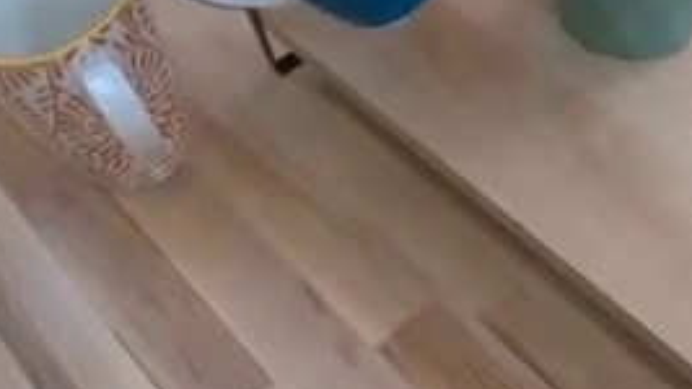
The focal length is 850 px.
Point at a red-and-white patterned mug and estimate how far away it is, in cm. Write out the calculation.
Pixel: (53, 22)
Opposite edges: (3, 97), (158, 38)
Apparent size = √((158 - 3)² + (97 - 38)²) = 166 px
Physical size ≈ 7.5 cm
Distance = focal length · physical size / apparent size = 850 · 7.5 / 166 = 38.4 cm
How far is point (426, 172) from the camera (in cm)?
44.2
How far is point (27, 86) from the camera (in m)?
0.38
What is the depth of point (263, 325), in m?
0.41
